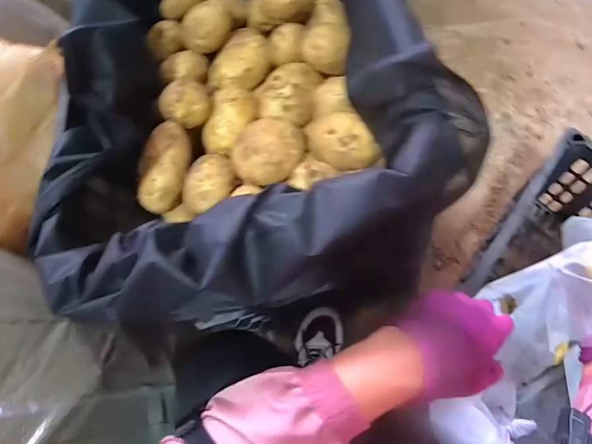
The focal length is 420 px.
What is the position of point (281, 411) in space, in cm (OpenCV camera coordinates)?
(-1.3, 11.8, 24.8)

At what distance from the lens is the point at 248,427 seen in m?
0.24

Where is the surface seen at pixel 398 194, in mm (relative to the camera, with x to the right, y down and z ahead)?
(62, -18, 253)

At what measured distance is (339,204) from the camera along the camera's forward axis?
10.39 inches

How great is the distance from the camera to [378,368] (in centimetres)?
25.7

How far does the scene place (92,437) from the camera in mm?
367

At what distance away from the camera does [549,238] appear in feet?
2.39

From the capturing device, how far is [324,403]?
0.25 m

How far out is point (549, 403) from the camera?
626 millimetres

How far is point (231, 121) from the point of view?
20.13 inches

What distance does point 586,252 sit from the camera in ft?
1.41
